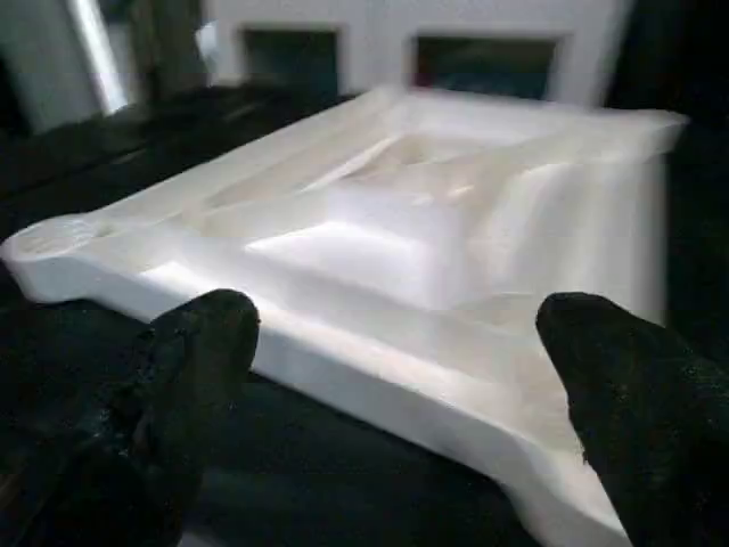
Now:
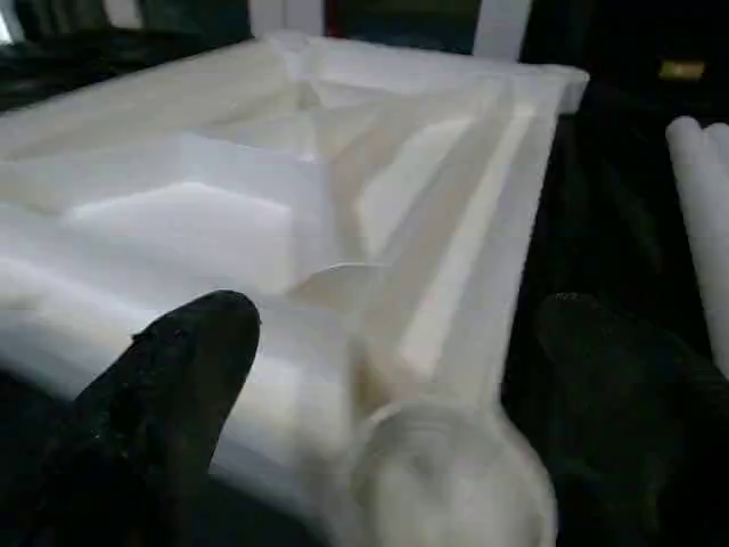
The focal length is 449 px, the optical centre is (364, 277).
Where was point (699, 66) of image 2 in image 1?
out of view
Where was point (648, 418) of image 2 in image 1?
on the gripper
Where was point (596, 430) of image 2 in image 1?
on the gripper
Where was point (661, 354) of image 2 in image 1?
on the gripper
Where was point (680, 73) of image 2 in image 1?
out of view
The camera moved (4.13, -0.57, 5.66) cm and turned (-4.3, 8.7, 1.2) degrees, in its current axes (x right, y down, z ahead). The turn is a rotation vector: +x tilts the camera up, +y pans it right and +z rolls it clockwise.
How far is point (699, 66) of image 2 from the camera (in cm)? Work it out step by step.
In image 1: out of view, so can't triangulate
Depth by eye ~ 68.1 cm
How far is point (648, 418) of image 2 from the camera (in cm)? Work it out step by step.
In image 1: it moves with the camera, so can't triangulate
Depth by eye ~ 6.9 cm
